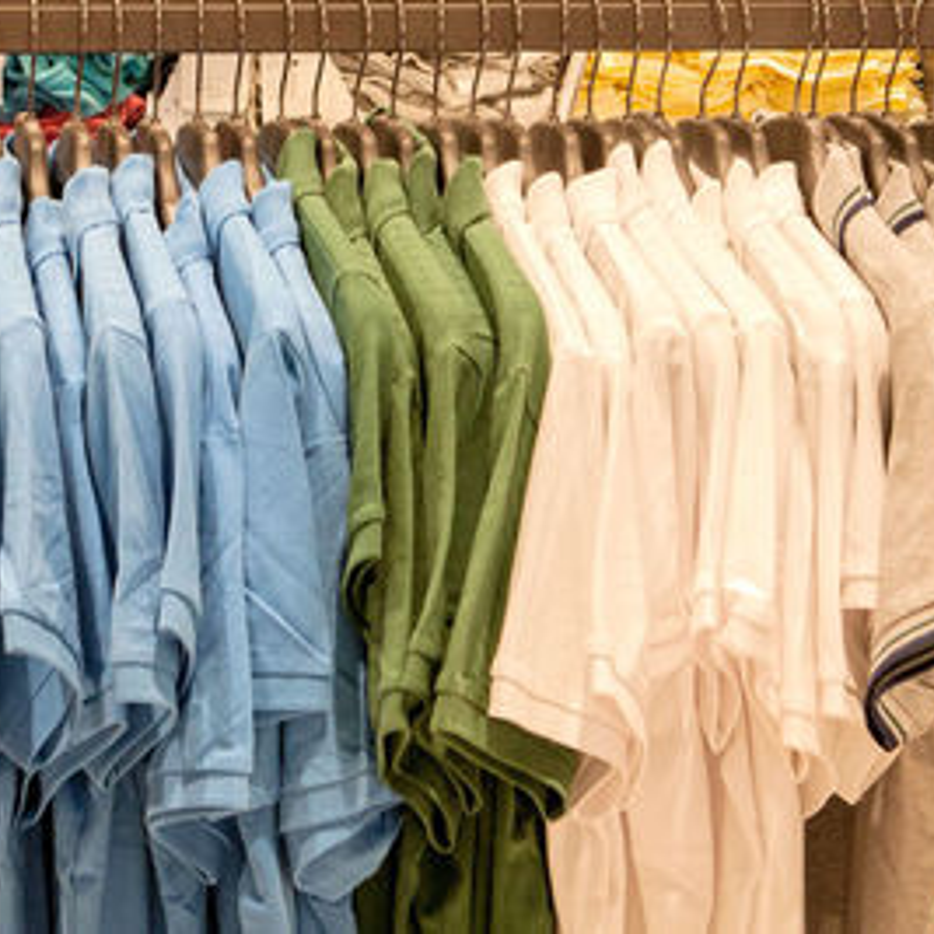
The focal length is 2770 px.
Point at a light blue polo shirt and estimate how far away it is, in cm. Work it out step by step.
Pixel: (78, 480)
Opposite edges: (50, 201), (92, 753)
Size in pixels = sqrt((92 - 50)^2 + (753 - 201)^2) = 554 px
Real size ≈ 35.5 cm
Depth = focal length * real size / size in pixels = 2770 * 35.5 / 554 = 177.5 cm
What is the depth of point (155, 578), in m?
1.733
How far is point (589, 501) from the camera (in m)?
1.773
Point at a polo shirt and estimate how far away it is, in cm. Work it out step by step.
Pixel: (439, 484)
Opposite edges: (397, 162), (432, 841)
Size in pixels = sqrt((432 - 397)^2 + (841 - 162)^2) = 680 px
Real size ≈ 43.9 cm
Depth = focal length * real size / size in pixels = 2770 * 43.9 / 680 = 178.8 cm
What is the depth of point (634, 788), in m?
1.764
